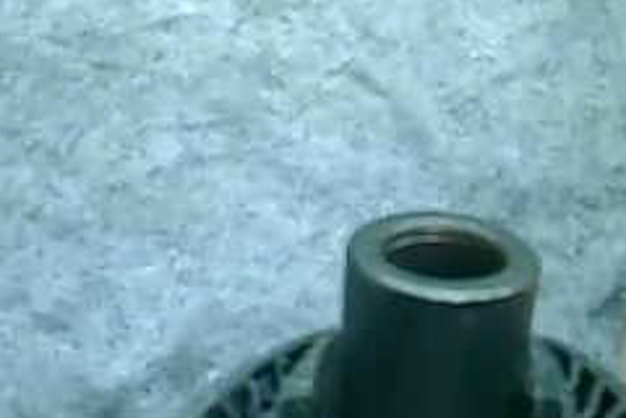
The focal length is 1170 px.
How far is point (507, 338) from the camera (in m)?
0.114
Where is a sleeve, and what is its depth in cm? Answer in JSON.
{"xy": [436, 340], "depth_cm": 11.1}
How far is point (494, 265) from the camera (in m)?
0.122
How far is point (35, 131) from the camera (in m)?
0.231
